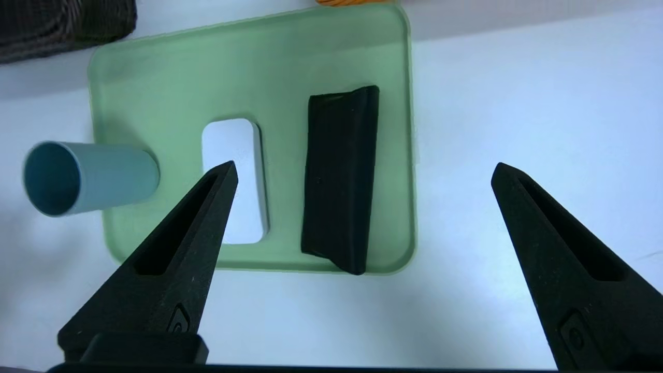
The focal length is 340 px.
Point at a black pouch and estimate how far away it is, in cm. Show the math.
Position in the image: (342, 112)
Edges: (335, 264), (344, 92)
Apparent size = √((344 − 335)² + (264 − 92)²) = 172 px
Real size ≈ 16.0 cm
Distance = focal length × real size / apparent size = 340 × 16.0 / 172 = 31.6 cm
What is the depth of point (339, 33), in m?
0.34
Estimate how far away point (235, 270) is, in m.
0.39
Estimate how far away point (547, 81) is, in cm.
29.8
